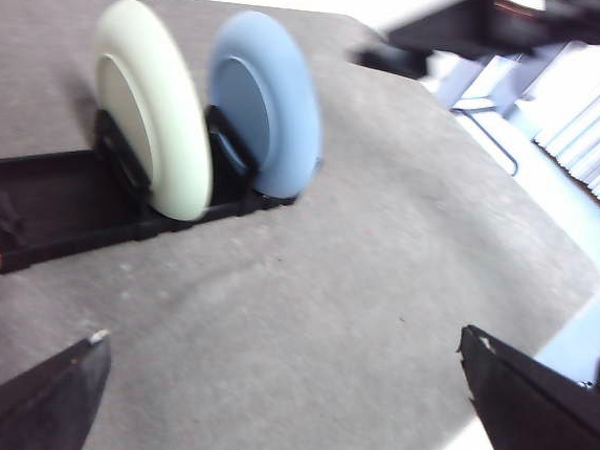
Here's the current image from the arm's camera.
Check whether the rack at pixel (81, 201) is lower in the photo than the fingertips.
No.
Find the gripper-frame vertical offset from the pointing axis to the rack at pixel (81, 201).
Down: 71 mm.
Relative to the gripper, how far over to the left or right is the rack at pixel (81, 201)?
Left: 208 mm.
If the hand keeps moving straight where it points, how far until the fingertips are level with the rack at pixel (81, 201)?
Around 354 mm.
